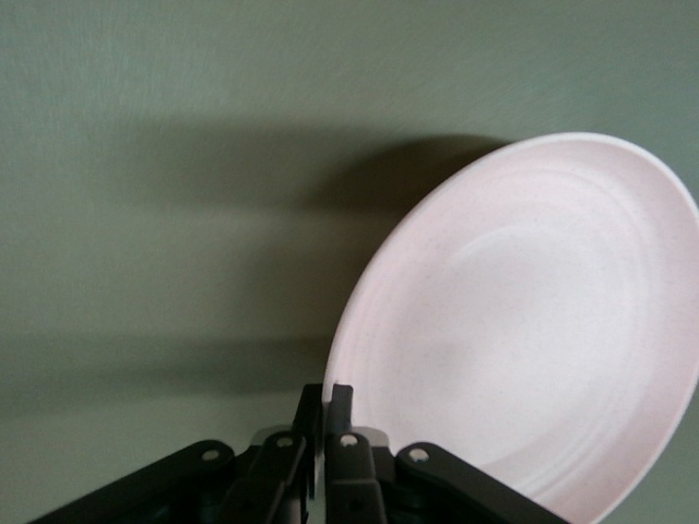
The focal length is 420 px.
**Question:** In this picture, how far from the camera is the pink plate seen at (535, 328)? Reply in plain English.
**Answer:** Close to 20.5 centimetres.

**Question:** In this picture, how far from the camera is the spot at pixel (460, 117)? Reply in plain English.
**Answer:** Close to 17.9 centimetres.

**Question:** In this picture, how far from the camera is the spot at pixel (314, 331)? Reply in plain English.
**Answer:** Close to 19.3 centimetres.

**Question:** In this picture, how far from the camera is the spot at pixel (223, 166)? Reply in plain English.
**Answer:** Close to 16.2 centimetres.

